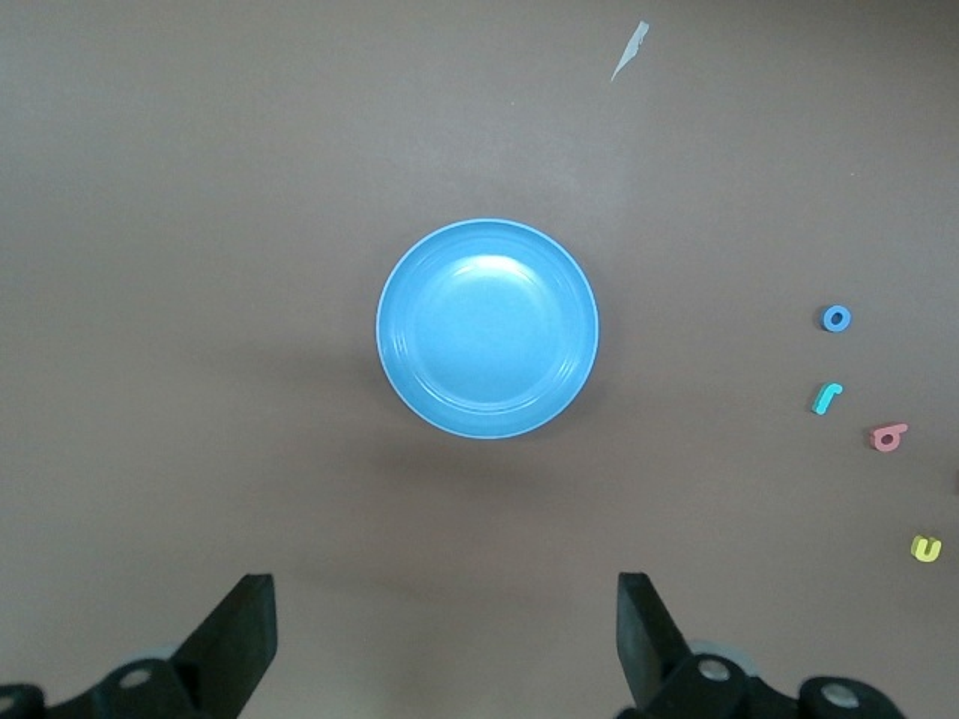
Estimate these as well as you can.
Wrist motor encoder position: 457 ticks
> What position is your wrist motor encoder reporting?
My wrist motor encoder reads 457 ticks.
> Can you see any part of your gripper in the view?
Yes, both fingers are visible.
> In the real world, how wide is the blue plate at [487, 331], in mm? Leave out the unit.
199
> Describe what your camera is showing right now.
A round blue plate sits on a plain grey-brown surface, with a few small colourful letter-shaped pieces to the right, a pale scrap near the top and two black gripper fingers at the bottom.
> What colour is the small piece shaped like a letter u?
The u-shaped piece is yellow.
